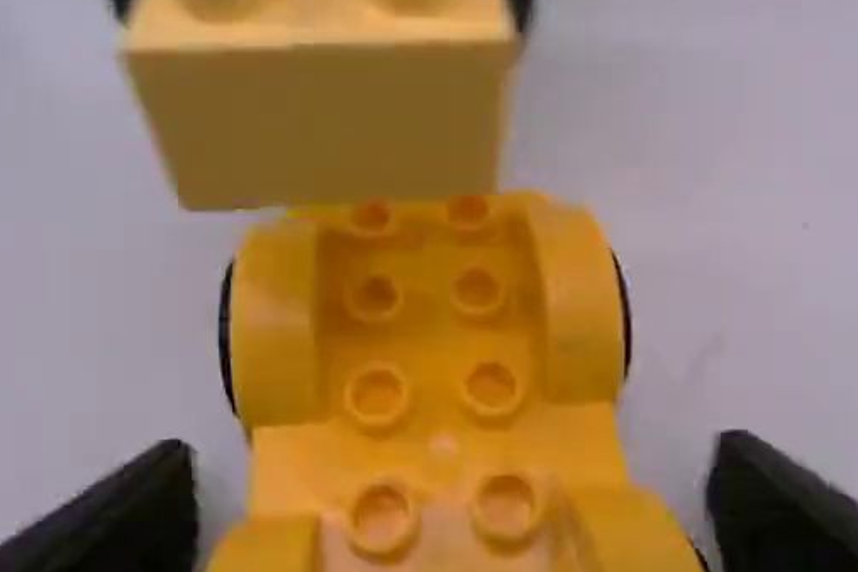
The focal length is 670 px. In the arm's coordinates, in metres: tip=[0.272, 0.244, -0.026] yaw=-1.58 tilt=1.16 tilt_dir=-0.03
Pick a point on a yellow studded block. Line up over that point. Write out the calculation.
Yellow studded block: pixel (323, 39)
Going straight down, the gripper lands at: (456, 474)
Gap right in the picture ≈ -0.013 m
Gap up in the picture ≈ 0.011 m
Picture right, in the arm's axes = (cos(yaw), sin(yaw)) = (cos(-1.58), sin(-1.58)) = (-0.009, -1.000)
Picture up, in the arm's axes = (-sin(yaw), cos(yaw)) = (1.000, -0.009)
Move = gap right × picture right + gap up × picture up = -0.013 × (-0.009, -1.000) + 0.011 × (1.000, -0.009) = (0.011, 0.013) m
New position = tip + move = (0.272, 0.244) + (0.011, 0.013) = (0.283, 0.257) m
Distance to move = √(0.011² + 0.013²) = 0.017 m
Lined up to begin with (within 0.02 m)? 0.017 < 0.02, so yes
